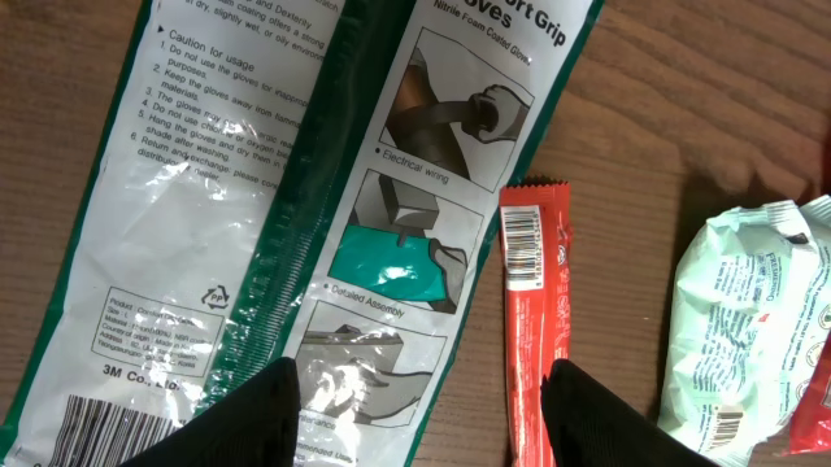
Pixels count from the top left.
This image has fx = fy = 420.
Input: Which way, rightward or leftward in the camera's view, must the red snack packet at 533,205 be slid to knock into the barcode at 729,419? Return JSON.
Output: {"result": "rightward"}
Input: From the camera's view, to which side is the gripper displaced from the barcode, right or left? Return JSON.
Output: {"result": "left"}
Input: After turning the picture upside down, would the barcode end up nearer the top edge than the red snack packet at 533,205? Return JSON.
Output: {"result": "yes"}
